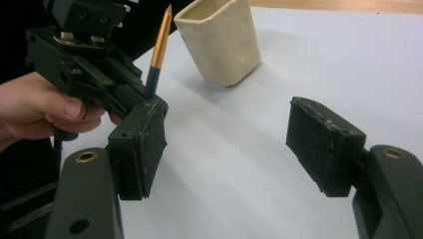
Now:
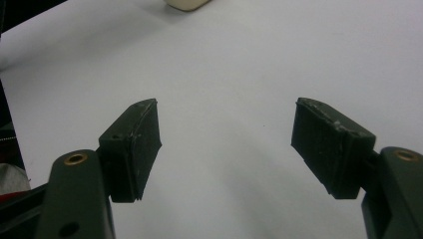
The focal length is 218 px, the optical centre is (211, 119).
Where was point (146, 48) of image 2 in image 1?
[192, 133]
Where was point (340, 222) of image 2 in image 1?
out of view
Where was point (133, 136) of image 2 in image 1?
on the gripper
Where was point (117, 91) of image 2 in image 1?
[169, 189]
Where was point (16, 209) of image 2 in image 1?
on the gripper
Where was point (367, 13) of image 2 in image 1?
out of view
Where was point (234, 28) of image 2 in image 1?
[285, 106]
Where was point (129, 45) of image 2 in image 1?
[174, 129]
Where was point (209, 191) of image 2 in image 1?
out of view
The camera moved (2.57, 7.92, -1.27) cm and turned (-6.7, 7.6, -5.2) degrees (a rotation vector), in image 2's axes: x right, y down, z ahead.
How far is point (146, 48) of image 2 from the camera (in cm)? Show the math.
In image 1: (192, 133)
Lens distortion: small
Without the rotation = (192, 133) rotated by (6.7, -7.6, 5.2) degrees = (162, 104)
Parallax in y = 104 − 48 = 56 px
Pixels from centre = 104 − 119 = -15 px
Depth = (focal length × move down − pixels from centre × move ahead) ÷ parallax = (218 × 7.92 − (-15) × (-1.27)) ÷ 56 = (1726.56 − 19.05) ÷ 56 = 1707.51 ÷ 56 = 30.5 cm
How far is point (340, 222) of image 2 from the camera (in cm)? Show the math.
In image 1: out of view, so can't triangulate
Depth ≈ 13.2 cm
